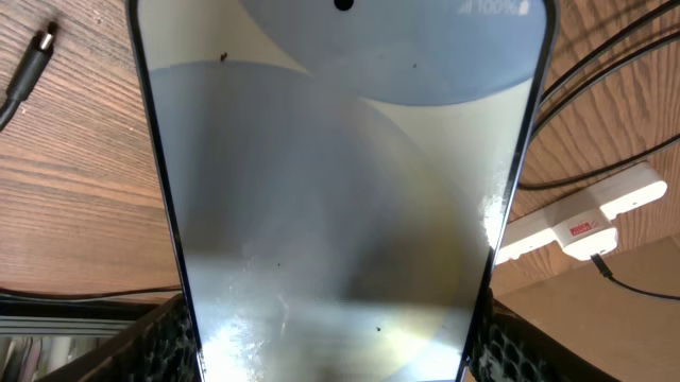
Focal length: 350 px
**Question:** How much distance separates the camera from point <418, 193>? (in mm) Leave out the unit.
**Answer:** 74

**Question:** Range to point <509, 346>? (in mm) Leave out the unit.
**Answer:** 75

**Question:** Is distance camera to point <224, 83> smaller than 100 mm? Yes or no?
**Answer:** Yes

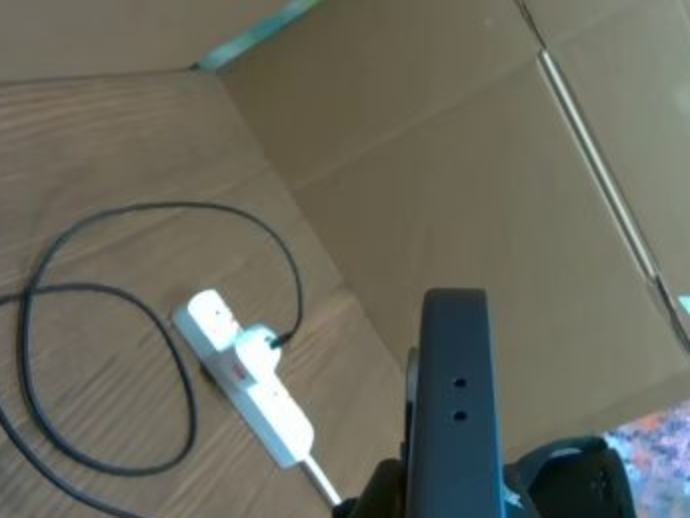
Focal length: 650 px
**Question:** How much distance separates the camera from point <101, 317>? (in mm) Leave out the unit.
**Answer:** 617

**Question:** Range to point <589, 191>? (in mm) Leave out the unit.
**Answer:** 910

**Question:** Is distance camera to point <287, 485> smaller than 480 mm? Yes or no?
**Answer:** No

